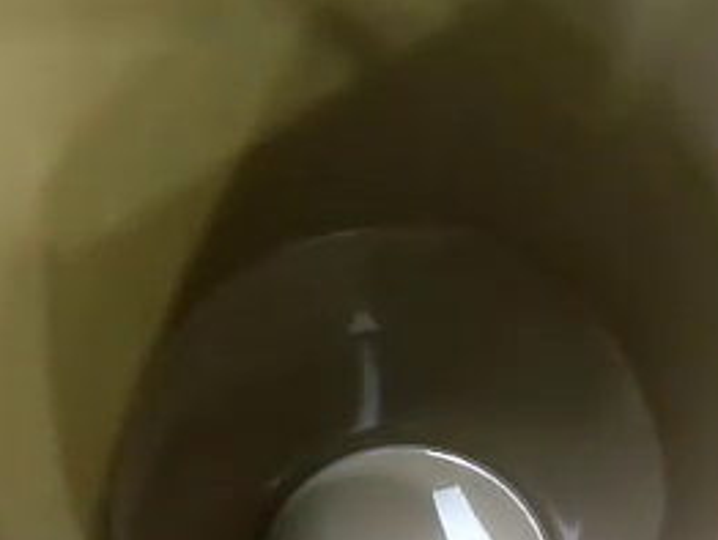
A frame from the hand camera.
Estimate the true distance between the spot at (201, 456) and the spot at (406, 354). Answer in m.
Around 0.038 m.

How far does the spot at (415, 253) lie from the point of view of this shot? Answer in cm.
The depth is 16.3 cm.

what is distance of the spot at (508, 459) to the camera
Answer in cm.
The spot at (508, 459) sits about 16.1 cm away.

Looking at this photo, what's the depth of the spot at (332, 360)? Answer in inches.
About 6.5 in from the camera.

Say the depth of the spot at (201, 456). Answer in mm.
About 156 mm.

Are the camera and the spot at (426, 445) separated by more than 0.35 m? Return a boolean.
false

